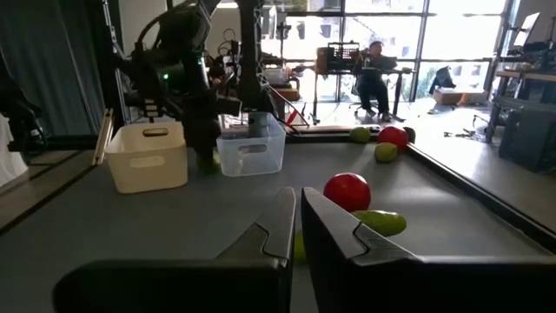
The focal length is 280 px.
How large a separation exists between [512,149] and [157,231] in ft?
13.085

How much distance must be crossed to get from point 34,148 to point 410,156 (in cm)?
97.2

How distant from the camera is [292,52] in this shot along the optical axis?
158.93 inches

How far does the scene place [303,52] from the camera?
4.030m

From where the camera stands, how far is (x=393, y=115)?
13.366 ft

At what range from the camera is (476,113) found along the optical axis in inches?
160.61

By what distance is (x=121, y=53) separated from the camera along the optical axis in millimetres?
699

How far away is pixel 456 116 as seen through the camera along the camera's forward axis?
4.142m

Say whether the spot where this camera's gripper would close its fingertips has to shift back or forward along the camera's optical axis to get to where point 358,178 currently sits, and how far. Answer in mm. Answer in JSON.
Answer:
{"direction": "forward", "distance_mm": 314}

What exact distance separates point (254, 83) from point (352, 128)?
35.4 centimetres

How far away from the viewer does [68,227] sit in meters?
0.410

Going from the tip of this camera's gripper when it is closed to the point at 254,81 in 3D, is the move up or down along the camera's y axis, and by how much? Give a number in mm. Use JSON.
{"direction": "up", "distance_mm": 197}

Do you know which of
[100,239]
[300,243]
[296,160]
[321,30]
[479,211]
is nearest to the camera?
[300,243]

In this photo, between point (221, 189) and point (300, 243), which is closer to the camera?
point (300, 243)

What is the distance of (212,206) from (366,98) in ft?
12.756

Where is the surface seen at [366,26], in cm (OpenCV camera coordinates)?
(126.2, -186.0, 401.2)

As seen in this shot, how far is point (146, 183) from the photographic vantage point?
50.6cm

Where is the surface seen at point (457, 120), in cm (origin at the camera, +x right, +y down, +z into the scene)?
(263.3, -53.1, 410.5)

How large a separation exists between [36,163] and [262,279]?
0.854 m

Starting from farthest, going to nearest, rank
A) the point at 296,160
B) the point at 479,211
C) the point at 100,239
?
the point at 296,160, the point at 479,211, the point at 100,239

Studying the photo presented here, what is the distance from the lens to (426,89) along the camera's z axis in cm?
427.8

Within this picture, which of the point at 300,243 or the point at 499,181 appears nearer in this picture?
the point at 300,243

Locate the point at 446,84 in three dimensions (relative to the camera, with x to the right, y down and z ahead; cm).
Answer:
(254.2, -108.5, 423.0)

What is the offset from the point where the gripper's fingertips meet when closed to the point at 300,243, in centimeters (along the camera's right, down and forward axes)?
(1.6, 8.4, 22.5)

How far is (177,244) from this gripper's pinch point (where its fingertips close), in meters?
0.315

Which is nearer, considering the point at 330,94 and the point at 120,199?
the point at 120,199

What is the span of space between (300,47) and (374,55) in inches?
40.80
